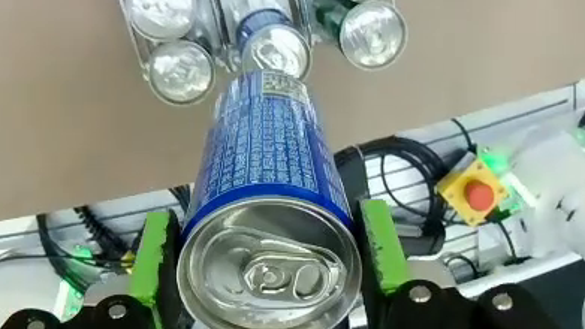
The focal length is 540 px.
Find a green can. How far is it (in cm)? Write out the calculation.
Location: (368, 29)
Edge pixels: (352, 64), (363, 2)
Size in the image = √((363 − 352)² + (64 − 2)²) = 63 px
Real size ≈ 4.7 cm
Depth = focal length × real size ÷ size in the image = 540 × 4.7 ÷ 63 = 40.3 cm
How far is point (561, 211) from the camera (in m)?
0.601
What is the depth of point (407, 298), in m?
0.103
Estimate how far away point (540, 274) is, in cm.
73.9
